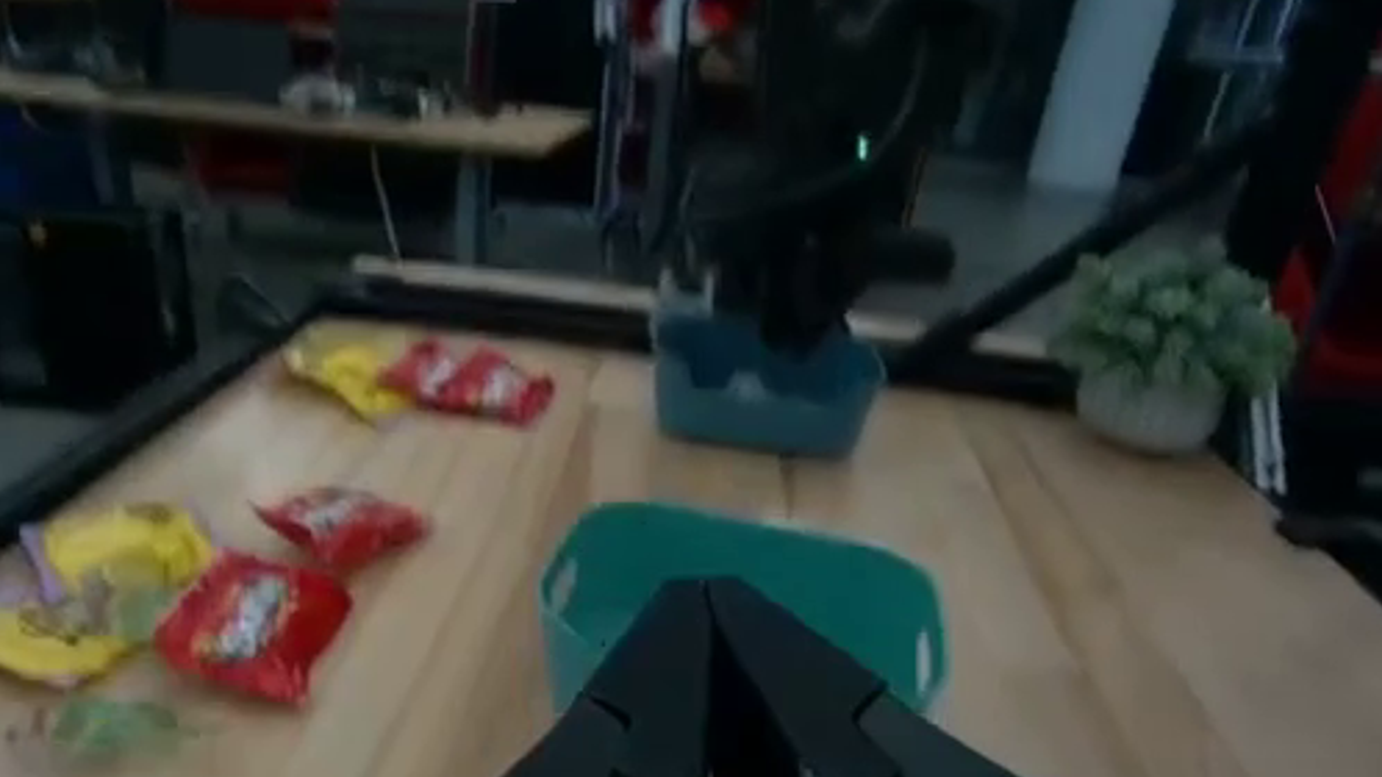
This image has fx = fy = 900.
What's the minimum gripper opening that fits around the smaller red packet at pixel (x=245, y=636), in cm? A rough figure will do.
The estimated width of the smaller red packet at pixel (x=245, y=636) is 6 cm.
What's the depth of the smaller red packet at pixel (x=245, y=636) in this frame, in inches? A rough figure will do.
Looking through the camera, the smaller red packet at pixel (x=245, y=636) is about 14 in away.
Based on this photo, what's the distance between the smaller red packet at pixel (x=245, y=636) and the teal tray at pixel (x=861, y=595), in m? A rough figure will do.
As the crow flies, the smaller red packet at pixel (x=245, y=636) to the teal tray at pixel (x=861, y=595) is 0.26 m.
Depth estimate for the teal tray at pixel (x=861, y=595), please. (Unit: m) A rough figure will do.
The camera is separated from the teal tray at pixel (x=861, y=595) by 0.39 m.
